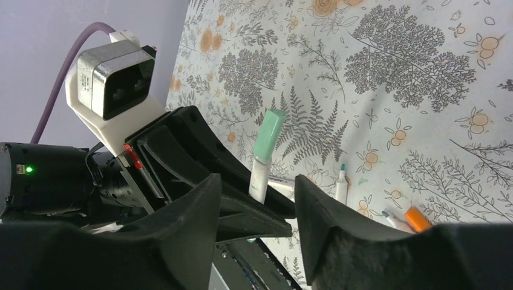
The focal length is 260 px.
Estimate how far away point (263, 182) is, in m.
0.179
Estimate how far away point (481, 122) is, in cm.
20.8
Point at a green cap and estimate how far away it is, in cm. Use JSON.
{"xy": [273, 122], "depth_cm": 15.3}
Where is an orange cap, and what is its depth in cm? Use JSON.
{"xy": [415, 219], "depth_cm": 23.6}
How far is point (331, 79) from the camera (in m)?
0.311
